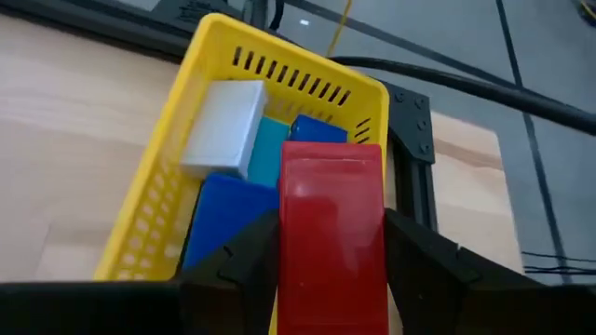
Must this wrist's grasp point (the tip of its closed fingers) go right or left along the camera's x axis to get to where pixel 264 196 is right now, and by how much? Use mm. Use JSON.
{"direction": "left", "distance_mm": 28}

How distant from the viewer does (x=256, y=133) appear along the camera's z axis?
187mm

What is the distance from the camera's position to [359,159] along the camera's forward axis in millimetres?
100

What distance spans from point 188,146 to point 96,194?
0.058 metres

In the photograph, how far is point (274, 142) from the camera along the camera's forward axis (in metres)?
0.189

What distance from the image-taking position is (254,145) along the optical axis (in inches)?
7.20

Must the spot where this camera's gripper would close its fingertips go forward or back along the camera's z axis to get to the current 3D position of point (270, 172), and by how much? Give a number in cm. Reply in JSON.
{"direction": "forward", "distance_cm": 6.9}

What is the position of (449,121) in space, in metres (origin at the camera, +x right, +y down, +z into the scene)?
(0.144, -0.048, 0.294)

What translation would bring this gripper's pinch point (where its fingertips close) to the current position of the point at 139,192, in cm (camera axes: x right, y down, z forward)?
(-7.5, -1.0, 1.3)

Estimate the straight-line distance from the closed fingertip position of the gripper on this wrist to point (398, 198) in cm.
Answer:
13.5

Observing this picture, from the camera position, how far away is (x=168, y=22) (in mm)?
200

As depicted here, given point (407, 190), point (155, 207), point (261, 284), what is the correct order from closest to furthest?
point (261, 284)
point (155, 207)
point (407, 190)

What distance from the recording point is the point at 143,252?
0.453 ft

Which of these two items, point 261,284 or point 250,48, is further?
point 250,48

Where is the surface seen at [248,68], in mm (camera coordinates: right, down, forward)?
(-32, -63, 187)

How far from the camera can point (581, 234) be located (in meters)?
1.537

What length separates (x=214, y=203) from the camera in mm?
140

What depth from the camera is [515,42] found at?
6.521ft

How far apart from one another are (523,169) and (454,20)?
935mm

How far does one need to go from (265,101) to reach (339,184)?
11.4 cm

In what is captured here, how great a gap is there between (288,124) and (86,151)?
0.124 metres

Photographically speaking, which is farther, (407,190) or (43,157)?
(407,190)

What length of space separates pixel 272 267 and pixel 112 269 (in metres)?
0.068

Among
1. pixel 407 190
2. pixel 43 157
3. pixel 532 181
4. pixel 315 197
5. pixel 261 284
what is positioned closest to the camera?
pixel 261 284

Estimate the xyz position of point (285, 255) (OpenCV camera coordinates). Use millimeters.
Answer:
(-4, 26, 93)

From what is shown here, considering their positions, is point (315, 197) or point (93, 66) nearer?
point (315, 197)

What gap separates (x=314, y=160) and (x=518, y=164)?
181.2 cm
